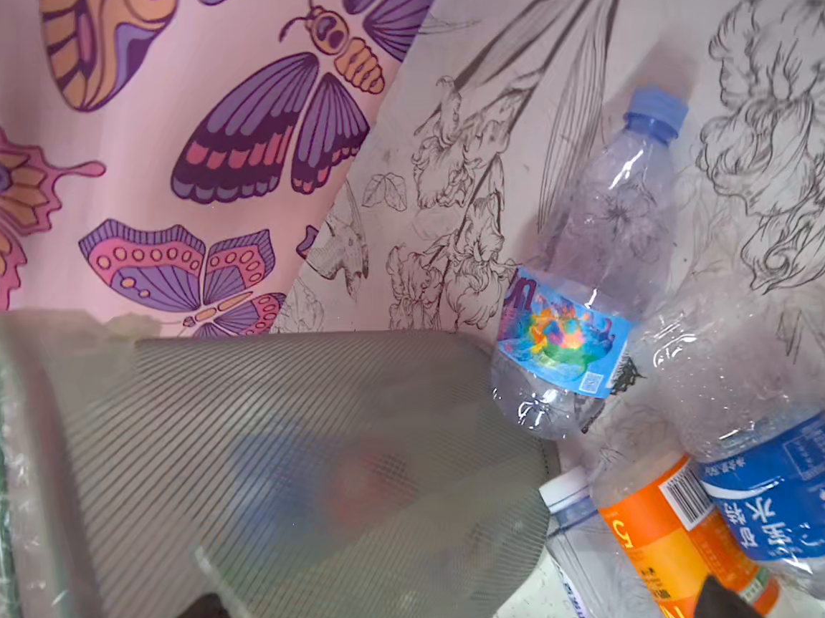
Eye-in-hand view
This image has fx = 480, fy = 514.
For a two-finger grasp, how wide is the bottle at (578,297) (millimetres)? Approximately 88 mm.
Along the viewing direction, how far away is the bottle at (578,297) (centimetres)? Approximately 27.3 cm.
